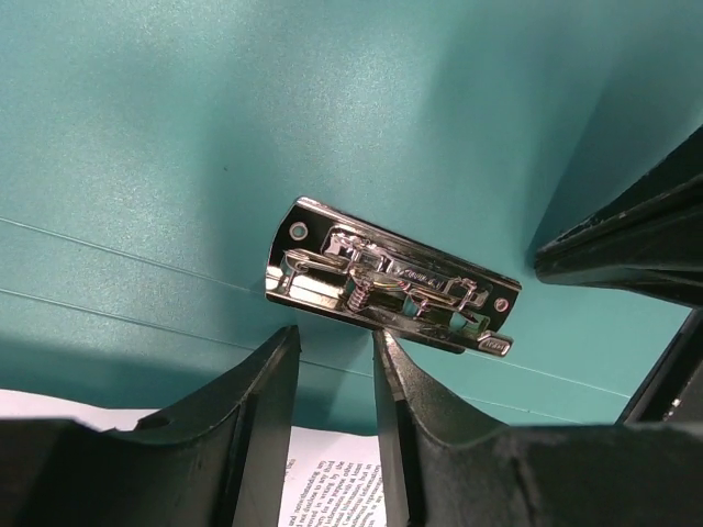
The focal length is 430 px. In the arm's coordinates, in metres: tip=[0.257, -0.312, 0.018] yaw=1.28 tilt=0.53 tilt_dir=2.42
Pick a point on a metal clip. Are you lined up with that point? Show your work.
Metal clip: pixel (341, 268)
Where the gripper would land: (330, 327)
Gap right in the picture ≈ 0.004 m
Gap up in the picture ≈ 0.023 m
Picture right, in the arm's axes = (cos(yaw), sin(yaw)) = (cos(1.28), sin(1.28)) = (0.287, 0.958)
Picture up, in the arm's axes = (-sin(yaw), cos(yaw)) = (-0.958, 0.287)
Move = gap right * picture right + gap up * picture up = 0.004 * (0.287, 0.958) + 0.023 * (-0.958, 0.287) = (-0.021, 0.010) m
New position = tip + move = (0.257, -0.312) + (-0.021, 0.010) = (0.236, -0.302) m
Distance to move = sqrt((-0.021)^2 + 0.010^2) = 0.023 m
Lined up (within 0.02 m)? 0.023 >= 0.02, so no
